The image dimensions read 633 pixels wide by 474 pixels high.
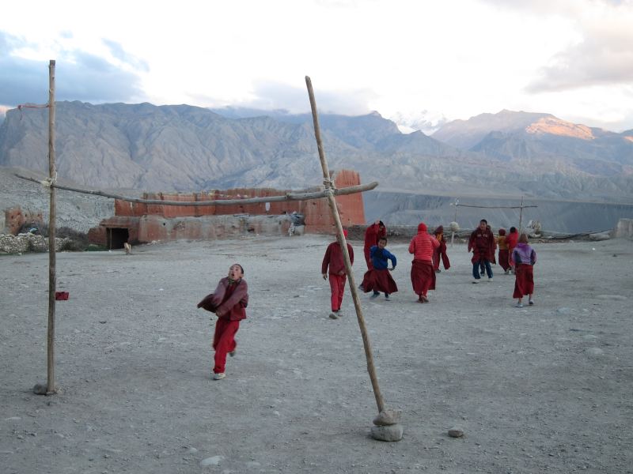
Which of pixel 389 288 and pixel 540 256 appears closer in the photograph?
pixel 389 288

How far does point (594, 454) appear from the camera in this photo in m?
4.00

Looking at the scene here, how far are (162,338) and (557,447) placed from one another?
478 cm

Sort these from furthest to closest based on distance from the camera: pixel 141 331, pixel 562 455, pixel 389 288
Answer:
pixel 389 288
pixel 141 331
pixel 562 455

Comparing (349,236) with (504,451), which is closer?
(504,451)

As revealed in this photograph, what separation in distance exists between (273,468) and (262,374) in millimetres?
2115

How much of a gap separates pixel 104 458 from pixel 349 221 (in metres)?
21.1

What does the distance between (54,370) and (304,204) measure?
18.3 meters

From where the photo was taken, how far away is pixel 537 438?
4293 mm

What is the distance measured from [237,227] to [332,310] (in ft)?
49.9

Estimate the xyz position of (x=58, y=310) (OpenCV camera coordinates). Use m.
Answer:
(-3.76, 1.08, 8.97)

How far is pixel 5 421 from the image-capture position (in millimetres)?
4645

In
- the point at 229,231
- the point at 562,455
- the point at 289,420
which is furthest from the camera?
the point at 229,231

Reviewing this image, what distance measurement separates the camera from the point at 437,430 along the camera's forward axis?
4.53m

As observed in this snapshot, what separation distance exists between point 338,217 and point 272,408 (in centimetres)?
165

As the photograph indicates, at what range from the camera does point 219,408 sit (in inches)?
198

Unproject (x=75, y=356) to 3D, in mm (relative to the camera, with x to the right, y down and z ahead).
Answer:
(-2549, 1268, 6523)

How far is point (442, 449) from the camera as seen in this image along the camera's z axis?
4.15 metres

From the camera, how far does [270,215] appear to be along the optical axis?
2484cm

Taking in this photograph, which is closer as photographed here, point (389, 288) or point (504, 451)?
point (504, 451)

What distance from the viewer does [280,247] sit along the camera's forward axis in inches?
798

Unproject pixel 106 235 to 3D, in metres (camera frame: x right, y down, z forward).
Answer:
(-8.30, -0.08, 24.38)

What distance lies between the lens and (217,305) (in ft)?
19.6
